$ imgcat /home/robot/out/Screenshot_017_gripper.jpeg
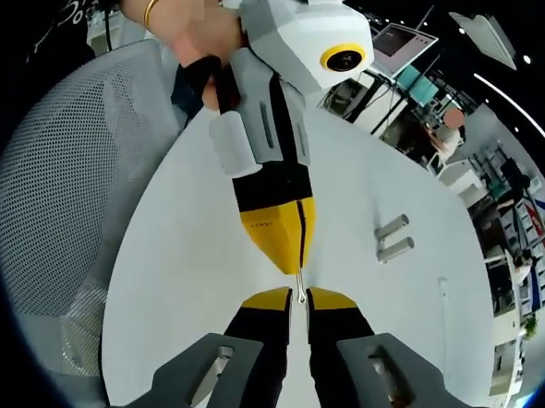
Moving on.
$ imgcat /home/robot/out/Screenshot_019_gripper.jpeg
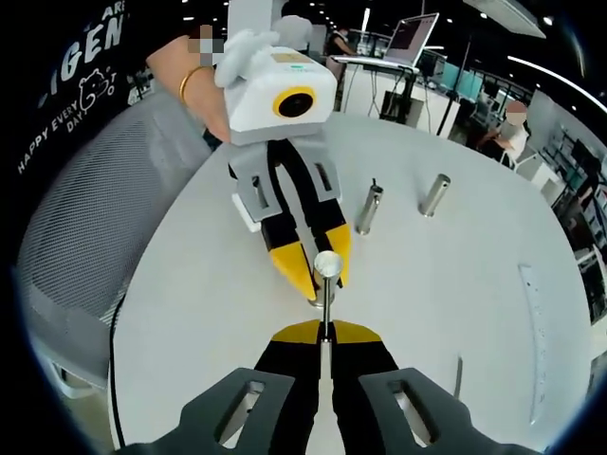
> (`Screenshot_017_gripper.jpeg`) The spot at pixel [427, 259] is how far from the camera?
12.5 inches.
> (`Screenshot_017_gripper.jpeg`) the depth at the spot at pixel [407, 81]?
46.0 inches.
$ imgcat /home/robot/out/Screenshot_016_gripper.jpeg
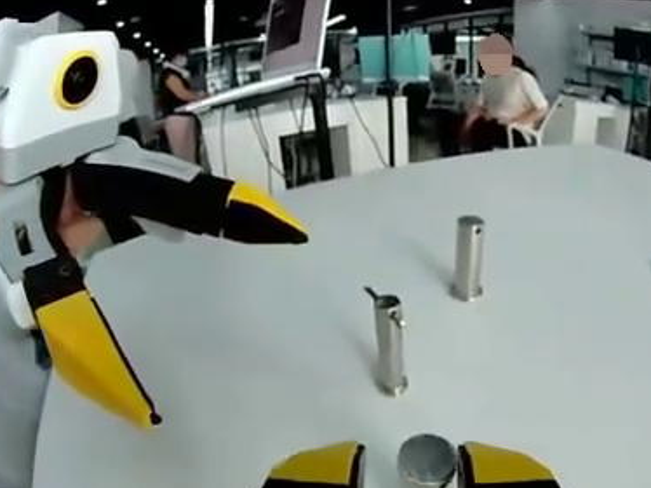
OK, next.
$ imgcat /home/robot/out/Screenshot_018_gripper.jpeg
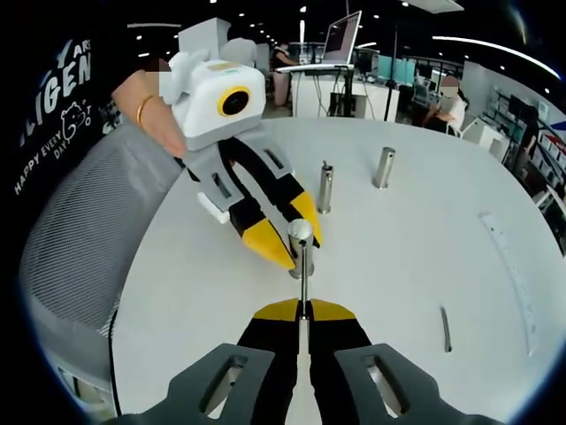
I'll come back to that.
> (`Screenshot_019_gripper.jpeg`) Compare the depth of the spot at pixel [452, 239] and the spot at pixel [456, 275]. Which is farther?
The spot at pixel [452, 239].
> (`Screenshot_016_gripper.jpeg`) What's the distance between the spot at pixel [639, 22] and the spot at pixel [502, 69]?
153.5 inches.
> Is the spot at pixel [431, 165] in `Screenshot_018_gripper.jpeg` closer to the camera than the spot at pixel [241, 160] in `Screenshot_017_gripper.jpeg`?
No.
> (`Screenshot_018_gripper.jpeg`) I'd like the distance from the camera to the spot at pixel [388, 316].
5.6 inches.
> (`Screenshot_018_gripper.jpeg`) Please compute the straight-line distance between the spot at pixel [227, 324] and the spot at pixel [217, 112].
7.0 inches.
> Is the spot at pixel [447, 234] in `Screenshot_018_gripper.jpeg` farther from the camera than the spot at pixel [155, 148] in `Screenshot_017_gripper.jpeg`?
No.
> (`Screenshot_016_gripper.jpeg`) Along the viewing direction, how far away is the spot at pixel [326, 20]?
22.9 inches.
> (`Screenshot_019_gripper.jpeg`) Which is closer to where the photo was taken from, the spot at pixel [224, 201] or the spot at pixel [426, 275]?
The spot at pixel [426, 275].
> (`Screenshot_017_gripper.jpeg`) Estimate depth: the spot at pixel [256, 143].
3.4 inches.
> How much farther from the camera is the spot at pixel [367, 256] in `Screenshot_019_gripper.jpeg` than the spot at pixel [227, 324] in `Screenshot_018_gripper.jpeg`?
2.7 inches.
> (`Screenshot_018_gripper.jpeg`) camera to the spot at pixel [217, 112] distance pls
4.4 inches.
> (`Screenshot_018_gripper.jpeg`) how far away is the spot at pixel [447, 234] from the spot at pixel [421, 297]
4.6 inches.
